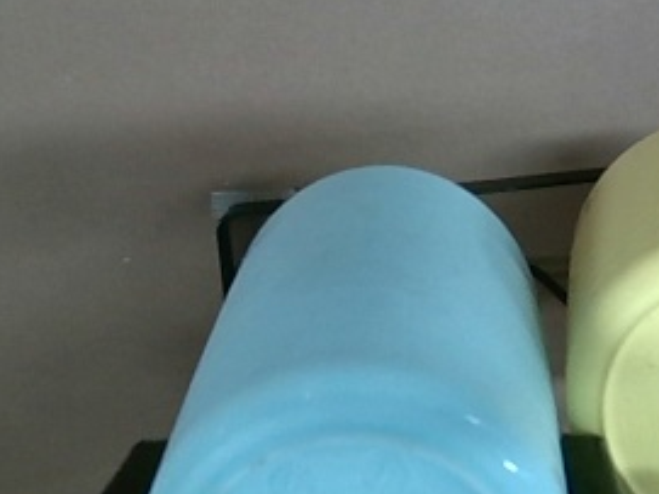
Operator: In the actual world, the point at (52,378) is how far from the light blue cup at pixel (358,441)? Roughly is fine.
Robot: The straight-line distance between the point at (52,378) and the light blue cup at pixel (358,441) is 8 inches.
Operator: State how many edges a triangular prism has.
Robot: Nine edges
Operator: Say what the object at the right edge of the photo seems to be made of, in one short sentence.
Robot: It seems to be made of smooth plastic.
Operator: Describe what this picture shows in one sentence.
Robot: A light blue cup and, partly in view at the right, a pale yellow one sit upside down by a dark wire frame against a plain grayish-brown surface.
